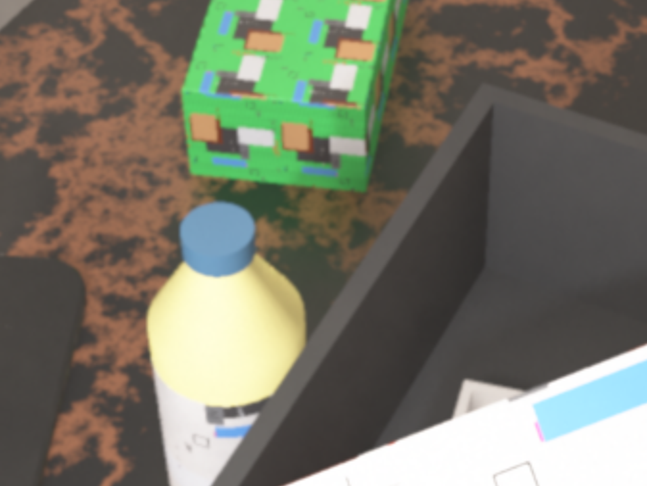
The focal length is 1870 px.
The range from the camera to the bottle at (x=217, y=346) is 77.0 centimeters.
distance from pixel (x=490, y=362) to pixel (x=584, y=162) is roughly 11.5 centimeters
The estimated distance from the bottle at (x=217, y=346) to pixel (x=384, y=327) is 10.9 centimeters.
